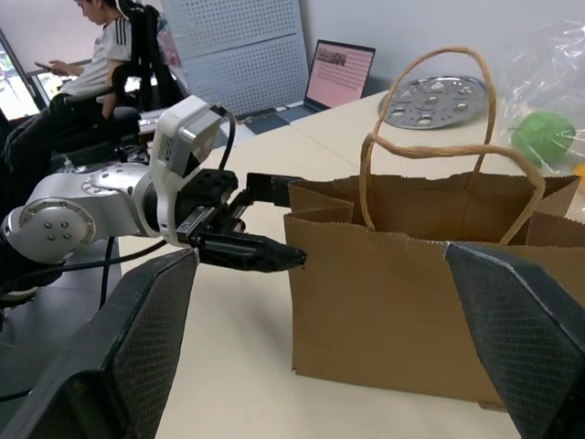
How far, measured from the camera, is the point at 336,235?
8.79 inches

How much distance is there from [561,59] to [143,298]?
623 millimetres

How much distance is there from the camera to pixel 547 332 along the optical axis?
0.208 feet

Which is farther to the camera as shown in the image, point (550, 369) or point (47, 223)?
point (47, 223)

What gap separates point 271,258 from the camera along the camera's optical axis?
226mm

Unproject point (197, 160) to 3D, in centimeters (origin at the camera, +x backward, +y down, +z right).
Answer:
(-24.9, -4.2, -6.3)

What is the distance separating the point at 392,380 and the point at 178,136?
0.779 ft

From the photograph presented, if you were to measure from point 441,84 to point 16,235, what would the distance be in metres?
0.771

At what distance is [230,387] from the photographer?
1.020 ft

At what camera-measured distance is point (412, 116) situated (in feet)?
2.284

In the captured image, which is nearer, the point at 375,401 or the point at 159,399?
the point at 159,399

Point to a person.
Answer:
(113, 48)

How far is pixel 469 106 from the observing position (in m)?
0.655

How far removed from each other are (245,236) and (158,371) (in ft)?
0.548

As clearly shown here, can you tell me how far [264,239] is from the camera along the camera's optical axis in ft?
0.760

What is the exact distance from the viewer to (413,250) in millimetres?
210

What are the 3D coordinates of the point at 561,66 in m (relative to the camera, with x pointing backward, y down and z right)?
(-0.484, -0.211, 0.374)

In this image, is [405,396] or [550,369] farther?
[405,396]
